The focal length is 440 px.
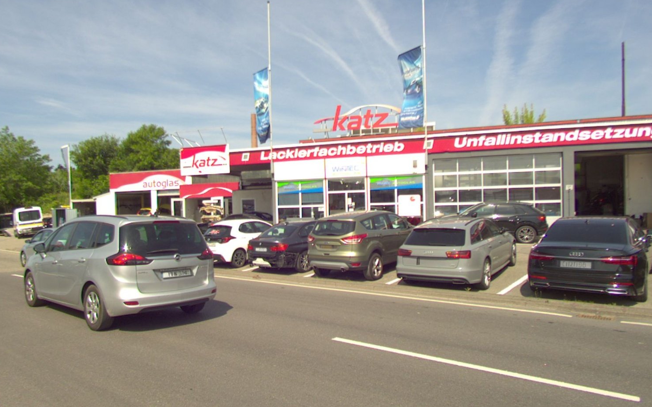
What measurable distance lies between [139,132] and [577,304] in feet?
155

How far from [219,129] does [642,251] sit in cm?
1894

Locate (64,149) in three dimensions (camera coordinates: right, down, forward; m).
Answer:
(-23.75, -4.86, 37.94)

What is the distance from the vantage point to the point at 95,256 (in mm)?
5927

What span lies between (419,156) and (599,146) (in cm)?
713

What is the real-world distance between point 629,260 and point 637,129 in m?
14.2

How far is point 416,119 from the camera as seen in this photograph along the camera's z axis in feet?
69.8

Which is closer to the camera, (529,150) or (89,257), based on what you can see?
(89,257)

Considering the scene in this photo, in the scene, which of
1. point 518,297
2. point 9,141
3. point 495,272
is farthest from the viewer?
point 9,141

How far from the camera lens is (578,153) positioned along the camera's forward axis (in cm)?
1998

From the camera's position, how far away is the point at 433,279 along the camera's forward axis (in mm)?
9328

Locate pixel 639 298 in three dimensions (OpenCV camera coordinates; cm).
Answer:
(515, 154, 776)

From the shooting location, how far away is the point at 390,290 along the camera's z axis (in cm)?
944

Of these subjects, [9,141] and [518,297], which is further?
[9,141]

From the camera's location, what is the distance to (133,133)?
4784 centimetres

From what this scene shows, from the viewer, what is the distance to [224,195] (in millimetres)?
31942

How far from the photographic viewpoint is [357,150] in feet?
71.1

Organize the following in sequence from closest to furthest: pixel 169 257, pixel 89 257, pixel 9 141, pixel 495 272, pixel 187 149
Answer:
pixel 169 257 → pixel 89 257 → pixel 495 272 → pixel 187 149 → pixel 9 141

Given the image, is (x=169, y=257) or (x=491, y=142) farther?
(x=491, y=142)

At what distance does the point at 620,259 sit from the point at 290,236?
7.59 meters

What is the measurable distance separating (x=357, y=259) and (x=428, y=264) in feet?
6.08

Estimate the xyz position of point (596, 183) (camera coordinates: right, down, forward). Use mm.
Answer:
(19082, -1322, 33287)

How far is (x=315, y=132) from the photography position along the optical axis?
28.3m
